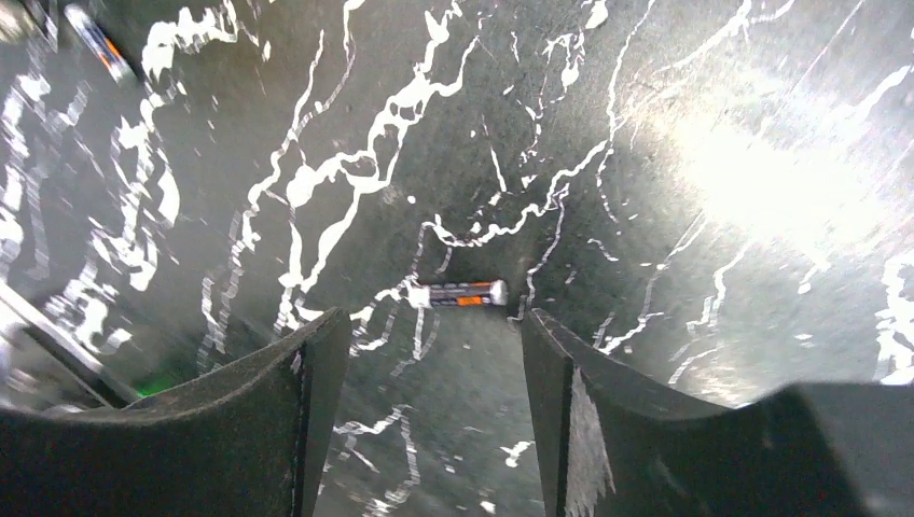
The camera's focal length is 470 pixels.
gripper lateral delta to the battery near [481, 293] - 1.8 centimetres to the right
sensor-to-battery near [481, 293] distance - 19.5 centimetres
